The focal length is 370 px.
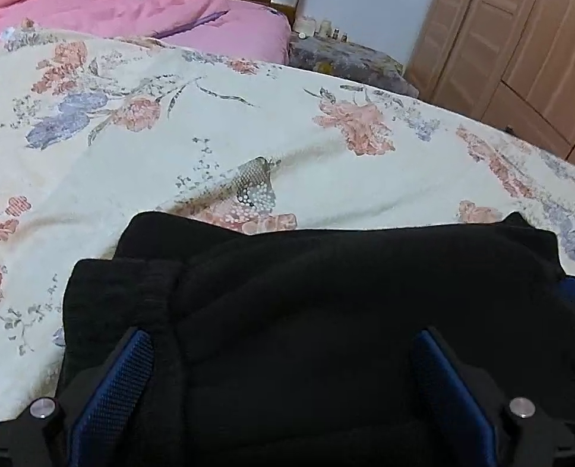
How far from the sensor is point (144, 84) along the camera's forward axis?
0.339m

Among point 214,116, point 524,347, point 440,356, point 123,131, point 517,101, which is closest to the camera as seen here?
point 440,356

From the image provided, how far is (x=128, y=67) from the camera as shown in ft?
1.205

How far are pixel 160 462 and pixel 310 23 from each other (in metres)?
1.768

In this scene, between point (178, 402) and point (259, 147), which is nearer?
point (178, 402)

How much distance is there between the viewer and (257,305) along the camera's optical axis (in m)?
0.124

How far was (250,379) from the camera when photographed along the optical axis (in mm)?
111

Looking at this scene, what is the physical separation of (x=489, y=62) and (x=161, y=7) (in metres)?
1.046

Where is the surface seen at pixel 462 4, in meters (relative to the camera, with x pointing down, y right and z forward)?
(-0.928, 0.709, 1.146)

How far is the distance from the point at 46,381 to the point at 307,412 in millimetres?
120

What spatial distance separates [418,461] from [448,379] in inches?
1.09

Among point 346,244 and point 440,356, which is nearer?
point 440,356

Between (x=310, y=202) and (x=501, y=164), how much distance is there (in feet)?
0.970

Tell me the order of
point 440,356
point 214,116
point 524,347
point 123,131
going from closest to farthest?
point 440,356 < point 524,347 < point 123,131 < point 214,116

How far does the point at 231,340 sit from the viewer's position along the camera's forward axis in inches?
4.71

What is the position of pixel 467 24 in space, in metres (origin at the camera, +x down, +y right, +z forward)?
(-0.803, 0.691, 1.117)

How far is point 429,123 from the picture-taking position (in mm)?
423

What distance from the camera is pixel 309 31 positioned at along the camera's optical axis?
151.0 centimetres

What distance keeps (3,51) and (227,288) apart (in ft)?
1.570

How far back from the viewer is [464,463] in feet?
0.213

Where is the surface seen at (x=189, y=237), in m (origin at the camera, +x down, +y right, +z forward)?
(0.002, -0.045, 0.165)

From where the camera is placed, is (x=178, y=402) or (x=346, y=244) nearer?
(x=178, y=402)

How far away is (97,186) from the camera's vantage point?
22.2 centimetres
